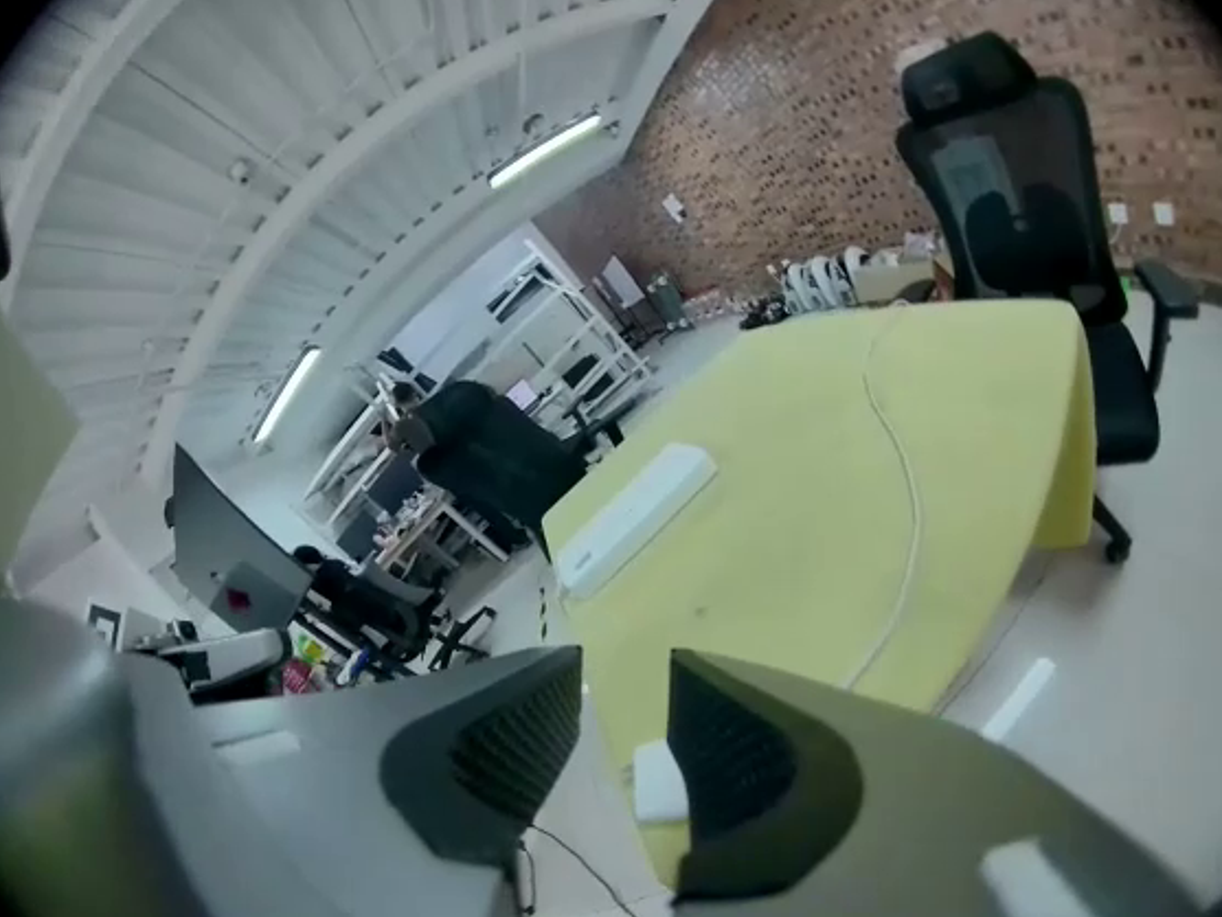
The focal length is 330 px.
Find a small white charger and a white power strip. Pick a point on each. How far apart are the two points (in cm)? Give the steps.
Small white charger: pixel (657, 784), depth: about 15.5 cm
White power strip: pixel (639, 516), depth: about 35.9 cm
Gap in the image plane: about 14.2 cm
Depth gap = 35.9 - 15.5 = 20.4 cm
Straight-line distance = sqrt(gap in the image plane^2 + depth gap^2) = sqrt(14.2^2 + 20.4^2) = 24.9 cm
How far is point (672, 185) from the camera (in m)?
2.852
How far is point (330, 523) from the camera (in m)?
3.048
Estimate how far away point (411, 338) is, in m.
5.179
